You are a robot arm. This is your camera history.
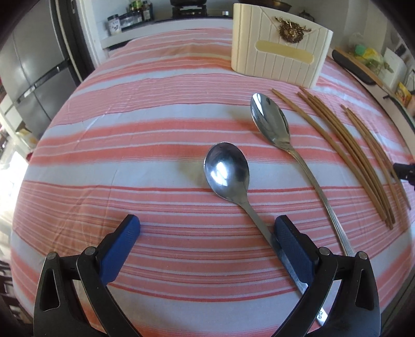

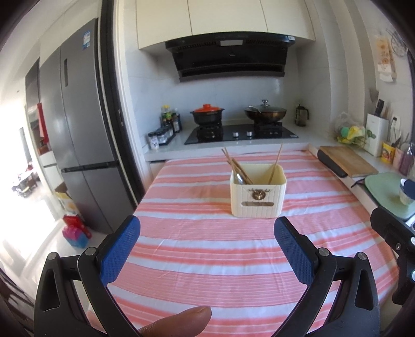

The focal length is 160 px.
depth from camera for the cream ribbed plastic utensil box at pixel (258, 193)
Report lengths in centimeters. 41.8 cm.
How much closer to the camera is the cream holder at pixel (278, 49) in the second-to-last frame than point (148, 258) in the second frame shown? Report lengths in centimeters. 20.0 cm.
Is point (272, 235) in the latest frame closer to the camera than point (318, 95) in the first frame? No.
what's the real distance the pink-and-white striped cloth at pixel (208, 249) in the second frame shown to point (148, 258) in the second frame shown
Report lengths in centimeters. 16.5 cm.
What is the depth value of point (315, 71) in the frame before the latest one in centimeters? 17.9 cm.
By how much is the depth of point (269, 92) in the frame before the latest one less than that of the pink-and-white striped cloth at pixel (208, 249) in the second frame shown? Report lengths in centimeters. 19.7 cm.
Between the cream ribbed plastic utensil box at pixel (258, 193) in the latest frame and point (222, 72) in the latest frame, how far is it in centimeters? 109.1 cm.
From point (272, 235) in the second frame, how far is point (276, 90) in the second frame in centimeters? 128.2 cm.
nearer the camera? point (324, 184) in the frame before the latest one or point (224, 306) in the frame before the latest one Point (224, 306) in the frame before the latest one.
